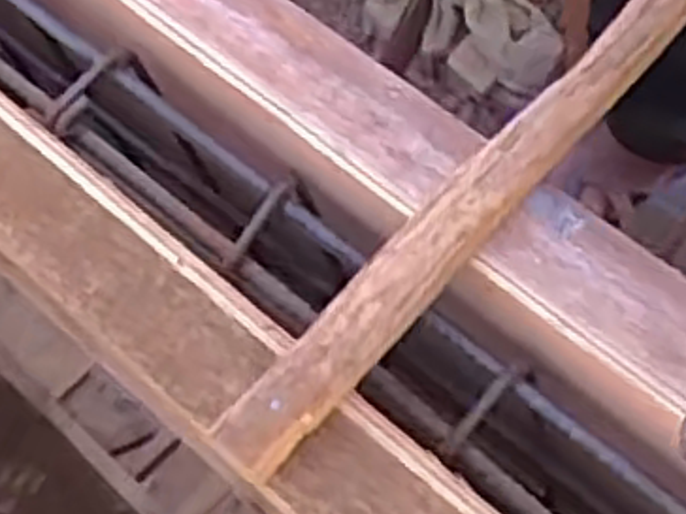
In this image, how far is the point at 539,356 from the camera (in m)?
0.684

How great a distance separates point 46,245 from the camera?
70.9 centimetres

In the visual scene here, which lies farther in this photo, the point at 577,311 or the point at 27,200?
the point at 27,200

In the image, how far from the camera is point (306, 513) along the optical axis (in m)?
0.623

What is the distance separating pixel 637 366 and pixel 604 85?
16.5cm

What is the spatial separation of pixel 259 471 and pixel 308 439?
1.22 inches

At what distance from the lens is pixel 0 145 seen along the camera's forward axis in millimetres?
744

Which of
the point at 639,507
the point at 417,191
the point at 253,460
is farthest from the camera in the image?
the point at 639,507

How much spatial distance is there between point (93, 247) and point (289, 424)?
0.167m

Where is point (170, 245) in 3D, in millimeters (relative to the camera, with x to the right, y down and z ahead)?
(-96, -7, 695)

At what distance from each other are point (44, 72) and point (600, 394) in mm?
517

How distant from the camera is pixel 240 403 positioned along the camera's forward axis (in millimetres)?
629

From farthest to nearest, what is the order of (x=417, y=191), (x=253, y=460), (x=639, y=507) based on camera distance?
(x=639, y=507) > (x=417, y=191) > (x=253, y=460)

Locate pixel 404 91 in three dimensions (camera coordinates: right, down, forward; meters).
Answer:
(0.037, -0.099, 0.717)

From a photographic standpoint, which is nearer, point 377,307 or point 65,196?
point 377,307

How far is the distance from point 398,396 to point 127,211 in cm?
18.9

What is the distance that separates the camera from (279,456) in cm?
62.2

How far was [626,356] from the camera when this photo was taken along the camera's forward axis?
2.047 feet

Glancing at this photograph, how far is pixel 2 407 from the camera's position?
682 millimetres

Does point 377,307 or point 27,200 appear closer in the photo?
point 377,307

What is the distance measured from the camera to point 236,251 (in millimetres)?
729

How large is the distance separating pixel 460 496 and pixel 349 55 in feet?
0.921

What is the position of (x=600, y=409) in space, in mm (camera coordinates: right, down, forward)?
(145, 86, 672)
